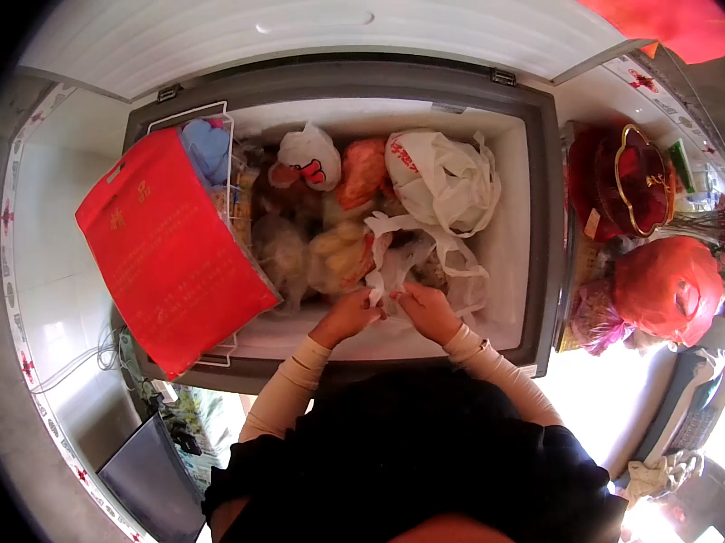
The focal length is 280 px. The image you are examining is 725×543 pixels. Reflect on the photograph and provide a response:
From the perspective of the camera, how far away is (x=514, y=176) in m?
0.442

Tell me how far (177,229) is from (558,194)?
24.88 inches

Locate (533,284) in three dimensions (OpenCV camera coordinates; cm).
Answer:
(29.1, 2.1, 41.1)

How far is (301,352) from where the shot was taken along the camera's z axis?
14.17 inches

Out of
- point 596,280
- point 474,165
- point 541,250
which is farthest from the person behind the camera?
point 596,280

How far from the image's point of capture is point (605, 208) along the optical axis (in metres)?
0.467

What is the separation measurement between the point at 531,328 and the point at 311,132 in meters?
0.545

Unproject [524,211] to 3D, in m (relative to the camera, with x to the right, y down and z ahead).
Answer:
(0.282, -0.108, 0.422)

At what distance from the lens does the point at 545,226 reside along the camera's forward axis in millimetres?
387

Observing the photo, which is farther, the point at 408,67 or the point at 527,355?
the point at 527,355

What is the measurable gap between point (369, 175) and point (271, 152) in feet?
0.889

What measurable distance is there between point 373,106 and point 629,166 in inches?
22.92

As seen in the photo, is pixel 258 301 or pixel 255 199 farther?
pixel 255 199

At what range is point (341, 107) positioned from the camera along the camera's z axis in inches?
16.60

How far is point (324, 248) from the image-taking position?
0.659 metres

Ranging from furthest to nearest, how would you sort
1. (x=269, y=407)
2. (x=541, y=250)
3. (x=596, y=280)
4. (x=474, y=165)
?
(x=596, y=280) > (x=474, y=165) > (x=541, y=250) > (x=269, y=407)

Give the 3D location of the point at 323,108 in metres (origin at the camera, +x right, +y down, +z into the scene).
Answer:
(-0.074, -0.285, 0.424)

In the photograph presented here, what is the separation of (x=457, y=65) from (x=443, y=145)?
154mm

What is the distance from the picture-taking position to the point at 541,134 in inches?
14.29

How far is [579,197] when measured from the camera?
0.589 m

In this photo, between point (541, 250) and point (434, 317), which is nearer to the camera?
point (434, 317)

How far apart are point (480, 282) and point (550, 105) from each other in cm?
39.6

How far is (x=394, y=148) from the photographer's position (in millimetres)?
484
